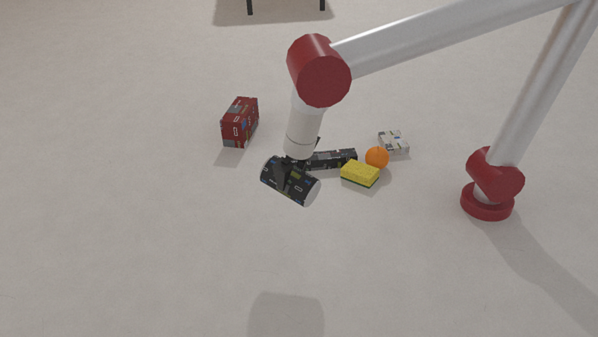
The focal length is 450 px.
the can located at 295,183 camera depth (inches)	36.9
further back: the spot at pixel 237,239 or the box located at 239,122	box located at 239,122
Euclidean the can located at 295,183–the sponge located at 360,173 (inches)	12.5
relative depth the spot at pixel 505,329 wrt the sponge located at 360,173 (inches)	-13.7
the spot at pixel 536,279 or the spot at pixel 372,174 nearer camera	spot at pixel 536,279
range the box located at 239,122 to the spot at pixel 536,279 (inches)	33.4
